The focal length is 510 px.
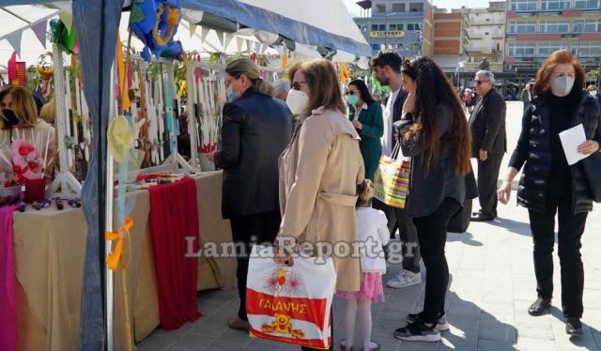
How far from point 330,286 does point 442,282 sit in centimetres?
102

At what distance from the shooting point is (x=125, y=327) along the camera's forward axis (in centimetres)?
275

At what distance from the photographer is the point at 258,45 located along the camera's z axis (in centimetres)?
809

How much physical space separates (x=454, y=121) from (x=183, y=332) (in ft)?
7.02

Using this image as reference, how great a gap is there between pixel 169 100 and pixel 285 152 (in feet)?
6.35

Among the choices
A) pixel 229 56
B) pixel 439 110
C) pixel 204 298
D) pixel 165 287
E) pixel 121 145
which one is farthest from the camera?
pixel 229 56

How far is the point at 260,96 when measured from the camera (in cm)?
312

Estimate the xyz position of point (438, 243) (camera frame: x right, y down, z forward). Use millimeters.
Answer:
(804, 398, 2986)

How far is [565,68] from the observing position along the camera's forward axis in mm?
3031

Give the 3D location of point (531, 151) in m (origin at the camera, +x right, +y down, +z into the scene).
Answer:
(1.48, -0.15, 3.27)

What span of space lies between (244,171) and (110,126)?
3.36 feet

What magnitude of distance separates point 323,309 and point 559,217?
69.3 inches

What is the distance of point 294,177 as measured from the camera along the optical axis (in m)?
2.41

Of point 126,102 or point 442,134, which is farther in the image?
point 442,134

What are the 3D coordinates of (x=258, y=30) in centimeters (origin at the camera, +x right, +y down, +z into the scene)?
(-30, -104, 366)

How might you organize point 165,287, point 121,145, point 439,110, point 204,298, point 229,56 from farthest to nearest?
point 229,56
point 204,298
point 165,287
point 439,110
point 121,145

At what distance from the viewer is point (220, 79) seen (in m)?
4.70

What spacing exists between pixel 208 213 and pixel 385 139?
1641 millimetres

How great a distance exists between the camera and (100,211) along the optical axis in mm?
2352

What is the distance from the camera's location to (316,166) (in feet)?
7.54

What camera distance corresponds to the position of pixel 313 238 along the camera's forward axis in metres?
2.43

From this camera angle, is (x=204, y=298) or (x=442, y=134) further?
(x=204, y=298)

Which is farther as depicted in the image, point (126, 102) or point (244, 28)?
point (244, 28)
